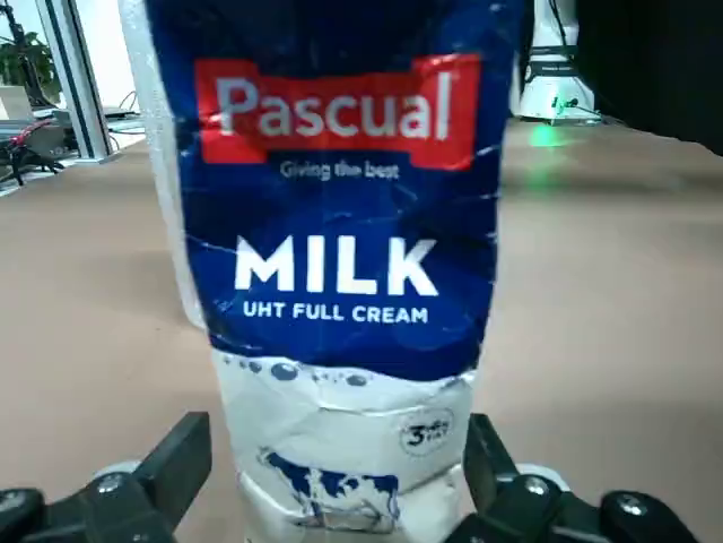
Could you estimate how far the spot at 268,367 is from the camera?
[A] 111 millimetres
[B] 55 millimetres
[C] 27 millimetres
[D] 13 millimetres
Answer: A
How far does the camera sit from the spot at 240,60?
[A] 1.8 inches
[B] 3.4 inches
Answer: B
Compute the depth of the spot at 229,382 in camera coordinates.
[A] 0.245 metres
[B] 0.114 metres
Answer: B
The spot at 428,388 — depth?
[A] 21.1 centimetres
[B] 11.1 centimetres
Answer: B
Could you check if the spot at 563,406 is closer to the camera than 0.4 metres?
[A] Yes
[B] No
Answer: A
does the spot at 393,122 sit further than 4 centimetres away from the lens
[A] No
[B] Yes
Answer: B
